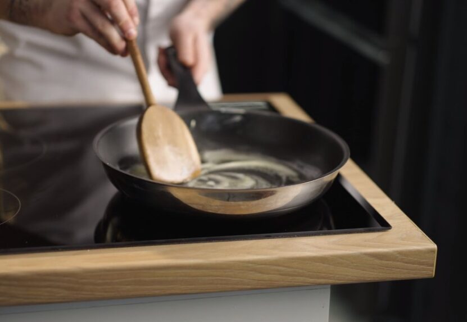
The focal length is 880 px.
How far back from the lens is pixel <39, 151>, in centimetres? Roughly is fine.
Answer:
Pixel <39, 151> sits about 101 centimetres away.
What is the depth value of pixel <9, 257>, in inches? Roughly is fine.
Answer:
30 inches or so.
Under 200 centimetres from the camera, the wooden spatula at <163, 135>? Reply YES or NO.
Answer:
YES
